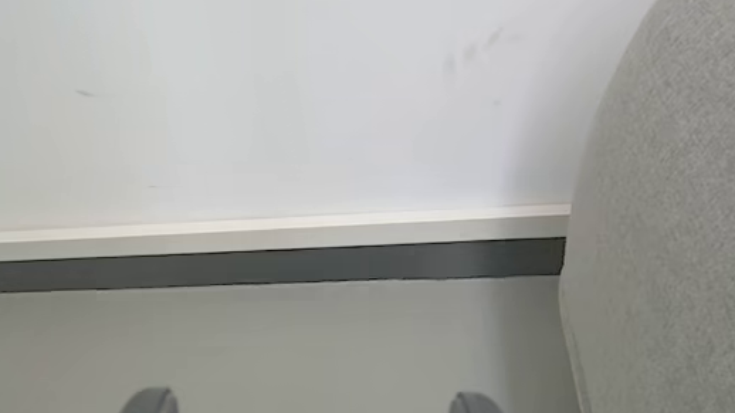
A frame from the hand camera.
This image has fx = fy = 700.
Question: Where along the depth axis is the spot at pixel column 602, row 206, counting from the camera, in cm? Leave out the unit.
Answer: 35.6

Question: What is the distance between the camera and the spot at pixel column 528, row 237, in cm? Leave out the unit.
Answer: 59.0

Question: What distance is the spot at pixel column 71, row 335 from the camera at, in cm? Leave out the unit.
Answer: 61.1

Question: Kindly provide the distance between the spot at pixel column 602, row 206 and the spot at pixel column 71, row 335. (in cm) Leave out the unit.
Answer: 47.5

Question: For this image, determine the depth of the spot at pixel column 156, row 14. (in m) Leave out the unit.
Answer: 0.510

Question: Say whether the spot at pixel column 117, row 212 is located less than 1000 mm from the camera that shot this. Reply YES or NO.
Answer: YES

